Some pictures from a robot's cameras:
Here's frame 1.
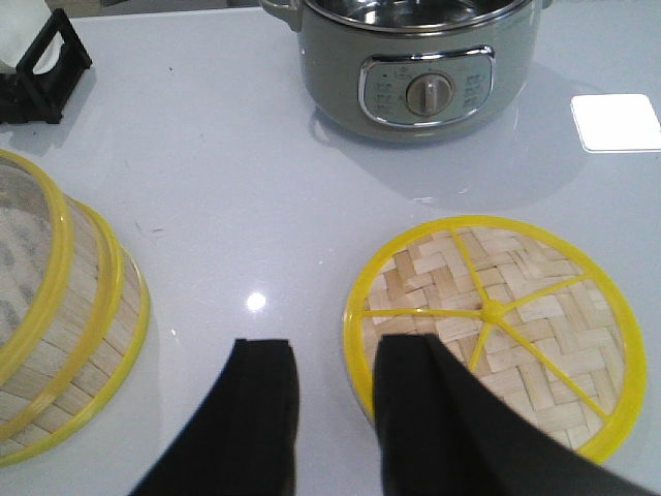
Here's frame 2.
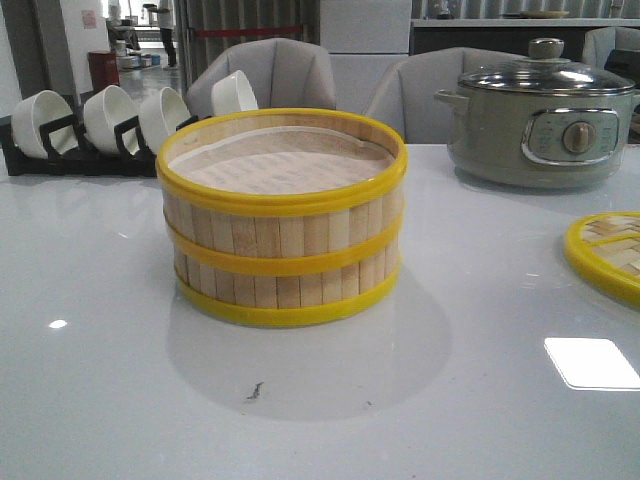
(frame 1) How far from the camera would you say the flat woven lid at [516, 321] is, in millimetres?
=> Looks like 371 mm.
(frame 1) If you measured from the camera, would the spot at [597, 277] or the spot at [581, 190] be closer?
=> The spot at [597, 277] is closer.
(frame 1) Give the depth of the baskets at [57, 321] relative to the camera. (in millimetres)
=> Roughly 328 mm from the viewpoint.
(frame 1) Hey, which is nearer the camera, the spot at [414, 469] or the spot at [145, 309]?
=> That's the spot at [414, 469].
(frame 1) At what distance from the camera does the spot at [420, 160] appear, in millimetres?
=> It's roughly 525 mm from the lens.
